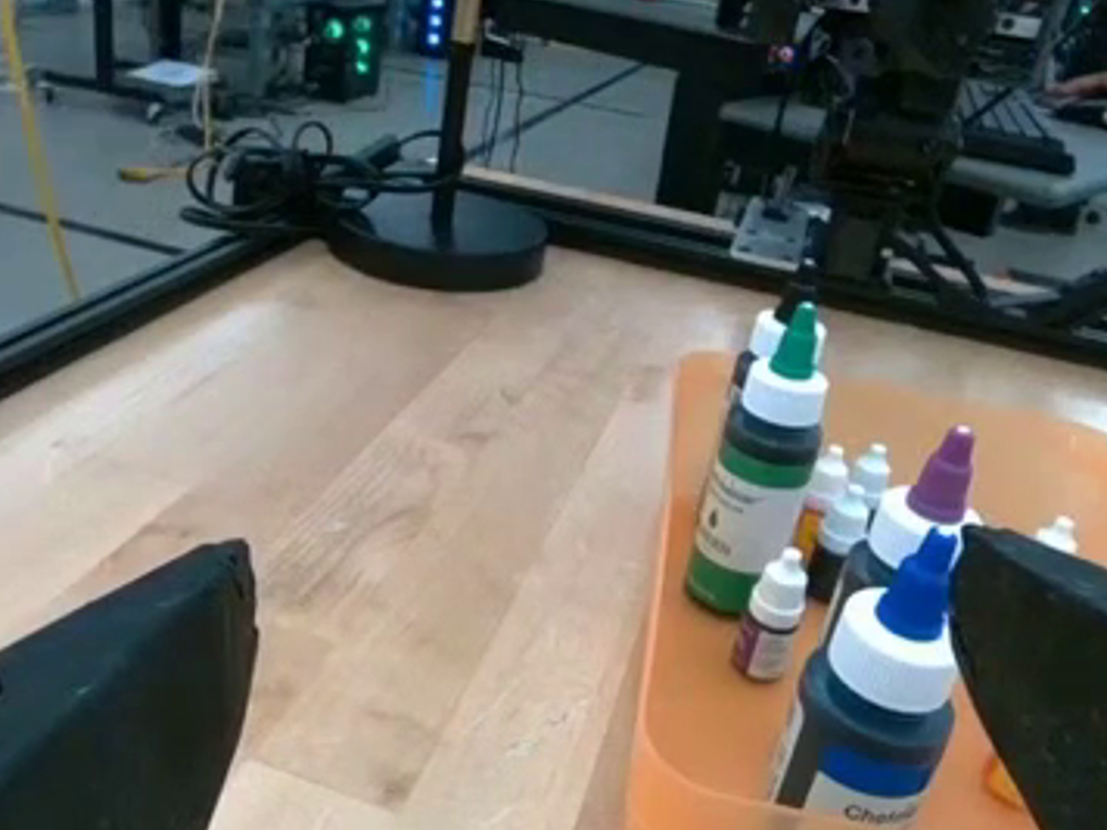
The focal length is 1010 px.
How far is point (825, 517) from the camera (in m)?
0.383
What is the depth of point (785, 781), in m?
0.247
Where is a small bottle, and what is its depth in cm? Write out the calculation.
Location: (766, 635)
Edges: (754, 680), (792, 548)
Span in the image = √((792 - 754)² + (680 - 548)²) = 137 px
True span ≈ 4.9 cm
Distance = focal length × true span / span in the image = 1010 × 4.9 / 137 = 36.1 cm
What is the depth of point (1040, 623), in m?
0.089
